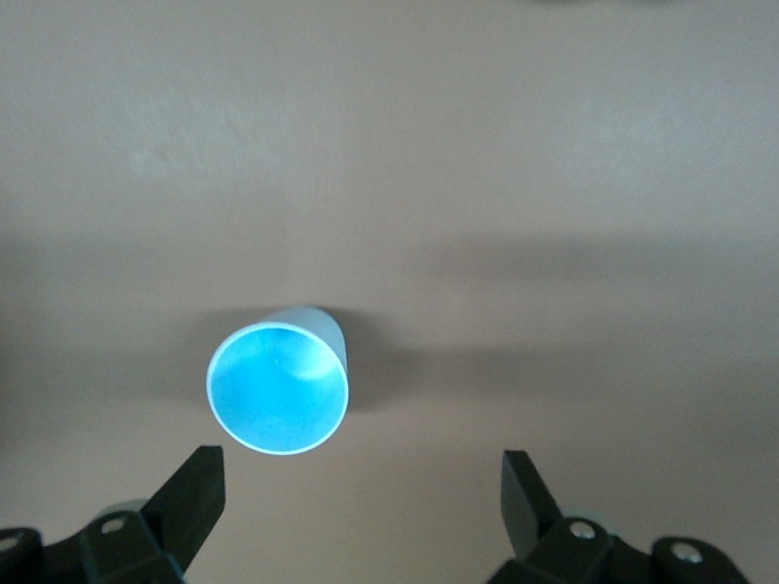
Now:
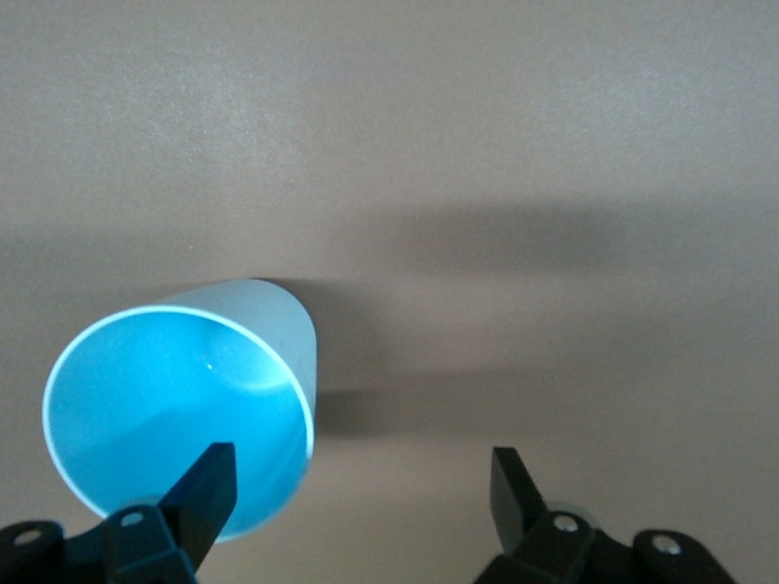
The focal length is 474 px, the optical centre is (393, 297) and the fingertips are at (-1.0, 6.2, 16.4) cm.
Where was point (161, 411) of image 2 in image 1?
[239, 393]
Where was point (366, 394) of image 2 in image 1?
[390, 380]
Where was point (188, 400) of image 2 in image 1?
[258, 385]
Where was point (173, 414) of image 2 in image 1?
[246, 395]
